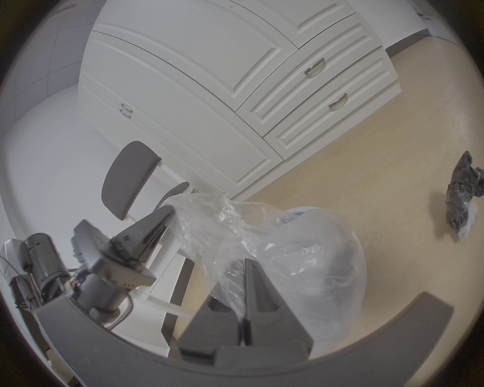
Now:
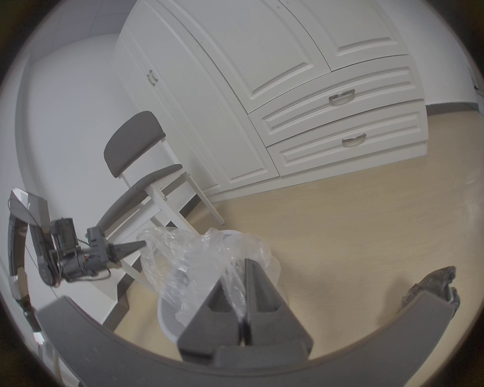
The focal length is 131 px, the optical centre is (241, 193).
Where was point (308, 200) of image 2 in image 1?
[321, 170]
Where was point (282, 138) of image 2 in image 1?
[275, 123]
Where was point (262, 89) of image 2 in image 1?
[241, 84]
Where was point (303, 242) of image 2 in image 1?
[337, 206]
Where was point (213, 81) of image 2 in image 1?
[191, 93]
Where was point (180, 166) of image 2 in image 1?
[187, 184]
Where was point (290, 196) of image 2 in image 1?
[301, 174]
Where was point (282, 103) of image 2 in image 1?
[265, 91]
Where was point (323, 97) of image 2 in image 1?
[299, 74]
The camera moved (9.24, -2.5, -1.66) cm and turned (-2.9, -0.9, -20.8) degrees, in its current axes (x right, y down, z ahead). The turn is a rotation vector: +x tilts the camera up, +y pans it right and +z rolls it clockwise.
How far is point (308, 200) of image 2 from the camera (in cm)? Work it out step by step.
Same point in image 1: (321, 170)
Lens distortion: too large to triangulate
Depth ~ 55.4 cm
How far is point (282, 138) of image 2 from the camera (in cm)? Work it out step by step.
Same point in image 1: (275, 123)
Lens distortion: too large to triangulate
Depth ~ 56.4 cm
